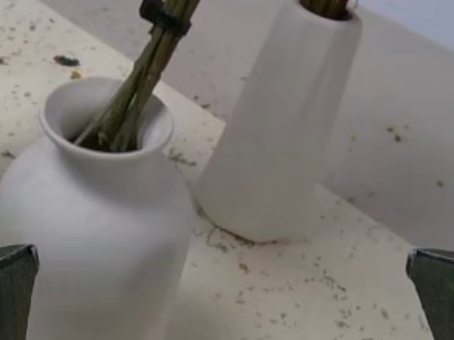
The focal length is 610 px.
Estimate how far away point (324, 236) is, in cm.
42.3
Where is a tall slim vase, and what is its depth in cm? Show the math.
Pixel: (257, 180)
Edge pixels: (237, 235), (327, 19)
Size in pixels = sqrt((327 - 237)^2 + (235 - 19)^2) = 234 px
Real size ≈ 14.0 cm
Depth = focal length * real size / size in pixels = 610 * 14.0 / 234 = 36.5 cm
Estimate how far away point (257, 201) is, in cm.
37.3
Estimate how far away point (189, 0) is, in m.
0.204
